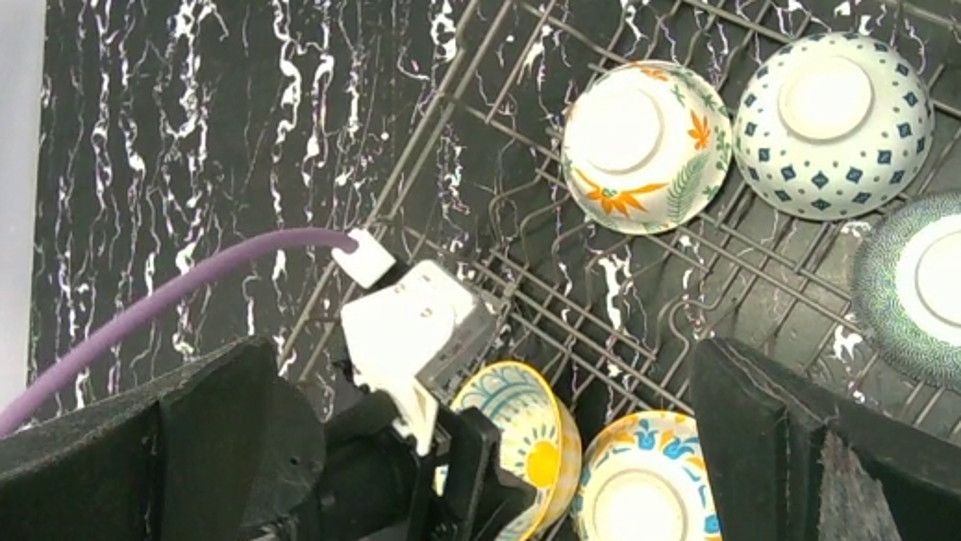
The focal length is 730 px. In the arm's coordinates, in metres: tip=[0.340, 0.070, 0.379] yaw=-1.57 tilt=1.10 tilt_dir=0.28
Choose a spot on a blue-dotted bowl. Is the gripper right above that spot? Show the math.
Blue-dotted bowl: pixel (832, 130)
Where the gripper would land: (767, 366)
Offset right in the image ≈ 0.052 m
Offset up in the image ≈ 0.129 m
Image right, in the arm's axes = (cos(yaw), sin(yaw)) = (cos(-1.57), sin(-1.57)) = (0.001, -1.000)
Image up, in the arm's axes = (-sin(yaw), cos(yaw)) = (1.000, 0.001)
Move = offset right × image right + offset up × image up = 0.052 × (0.001, -1.000) + 0.129 × (1.000, 0.001) = (0.129, -0.052) m
Goal = tip + move = (0.340, 0.070) + (0.129, -0.052) = (0.469, 0.018) m
Length of the move = √(0.129² + (-0.052)²) = 0.139 m
Lined up (within 0.02 m)? 0.139 ≥ 0.02, so no
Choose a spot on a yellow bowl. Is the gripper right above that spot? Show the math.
Yellow bowl: pixel (511, 393)
Where the gripper would land: (767, 366)
Offset right in the image ≈ -0.155 m
Offset up in the image ≈ -0.016 m
Image right, in the arm's axes = (cos(yaw), sin(yaw)) = (cos(-1.57), sin(-1.57)) = (0.001, -1.000)
Image up, in the arm's axes = (-sin(yaw), cos(yaw)) = (1.000, 0.001)
Move = offset right × image right + offset up × image up = -0.155 × (0.001, -1.000) + (-0.016) × (1.000, 0.001) = (-0.016, 0.155) m
Goal = tip + move = (0.340, 0.070) + (-0.016, 0.155) = (0.324, 0.225) m
Length of the move = √((-0.016)² + 0.155²) = 0.156 m
Lined up (within 0.02 m)? 0.156 ≥ 0.02, so no
